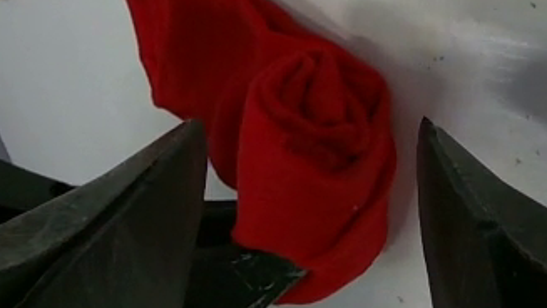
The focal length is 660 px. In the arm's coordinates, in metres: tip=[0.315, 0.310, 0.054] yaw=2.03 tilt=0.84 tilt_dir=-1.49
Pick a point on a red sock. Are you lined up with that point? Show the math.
Red sock: at (291, 111)
Going straight down, the gripper lands at: (423, 69)
Offset right in the picture ≈ -0.021 m
Offset up in the picture ≈ -0.011 m
Picture right, in the arm's axes = (cos(yaw), sin(yaw)) = (cos(2.03), sin(2.03)) = (-0.443, 0.896)
Picture up, in the arm's axes = (-sin(yaw), cos(yaw)) = (-0.896, -0.443)
Move = offset right × picture right + offset up × picture up = -0.021 × (-0.443, 0.896) + (-0.011) × (-0.896, -0.443) = (0.019, -0.014) m
Goal = tip + move = (0.315, 0.310) + (0.019, -0.014) = (0.334, 0.296) m
Distance to move = √(0.019² + (-0.014)²) = 0.024 m
Lined up (within 0.02 m)? 0.024 ≥ 0.02, so no
